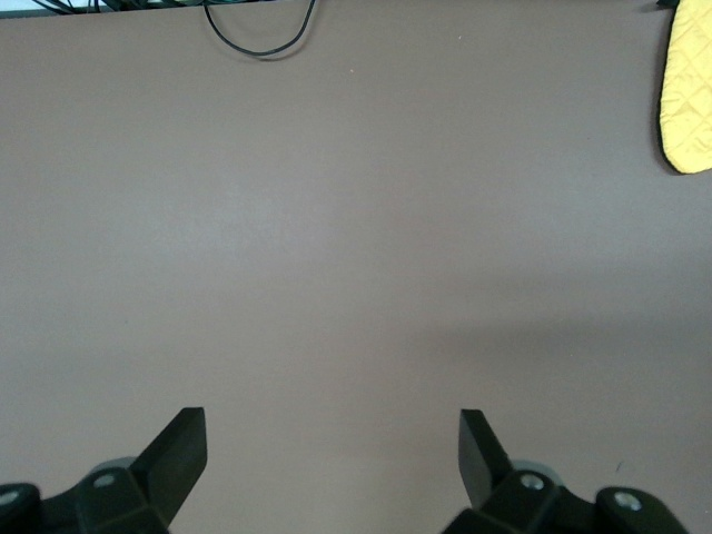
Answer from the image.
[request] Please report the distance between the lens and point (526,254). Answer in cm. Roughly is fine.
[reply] ~61 centimetres
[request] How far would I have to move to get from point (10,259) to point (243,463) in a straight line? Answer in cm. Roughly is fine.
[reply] ~46 centimetres
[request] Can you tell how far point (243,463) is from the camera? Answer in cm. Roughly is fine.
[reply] ~64 centimetres
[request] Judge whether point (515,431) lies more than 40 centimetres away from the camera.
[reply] Yes
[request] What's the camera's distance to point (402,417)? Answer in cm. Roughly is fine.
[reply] ~63 centimetres
